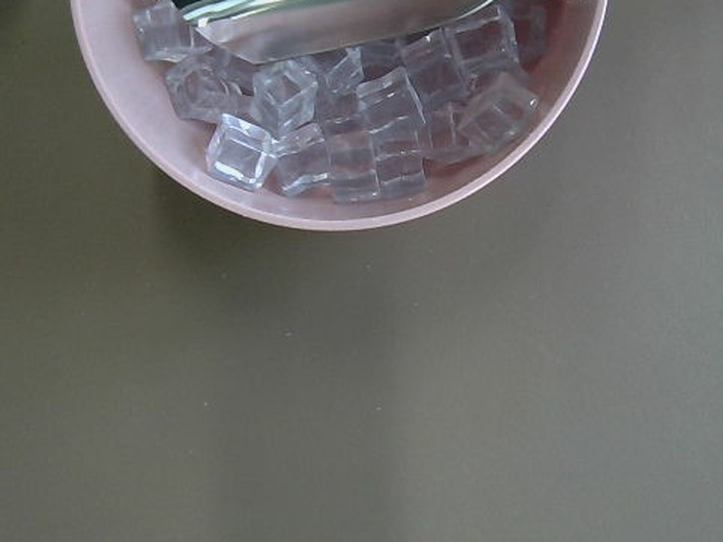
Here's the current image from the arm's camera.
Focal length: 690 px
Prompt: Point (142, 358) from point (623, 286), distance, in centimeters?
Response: 24.1 centimeters

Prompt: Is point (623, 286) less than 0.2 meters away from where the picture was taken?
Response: No

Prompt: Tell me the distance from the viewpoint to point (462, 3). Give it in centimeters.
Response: 26.4 centimeters

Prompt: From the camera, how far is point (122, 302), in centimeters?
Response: 36.0 centimeters

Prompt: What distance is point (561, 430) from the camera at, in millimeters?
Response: 334 millimeters

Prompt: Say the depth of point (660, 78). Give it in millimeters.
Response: 327 millimeters

